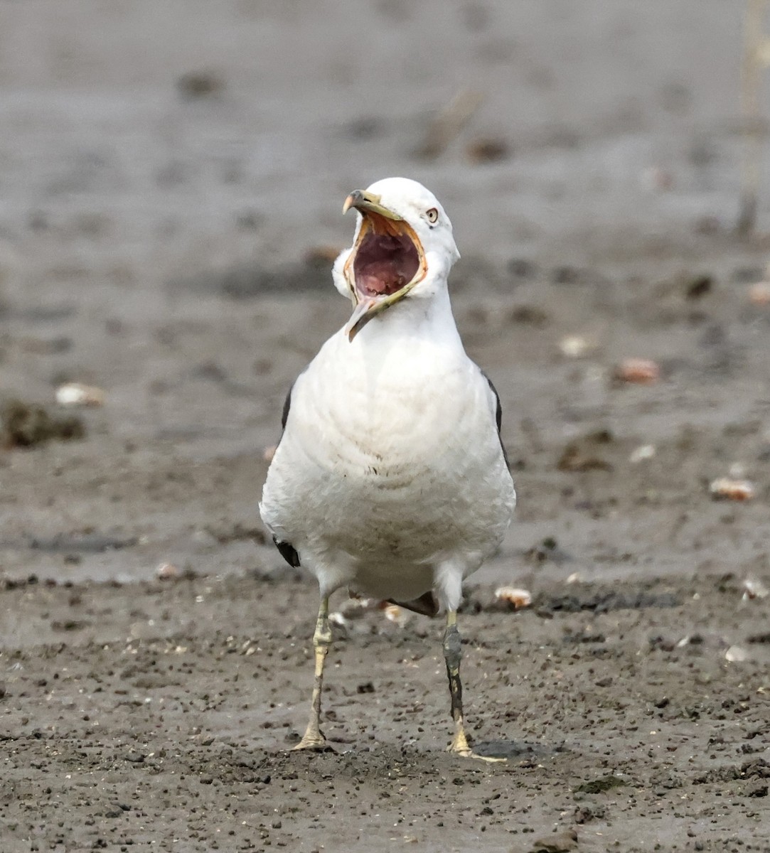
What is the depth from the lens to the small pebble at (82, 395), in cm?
1167.2
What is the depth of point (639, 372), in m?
12.031
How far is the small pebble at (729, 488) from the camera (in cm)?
978.1
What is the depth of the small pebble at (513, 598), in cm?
818.0
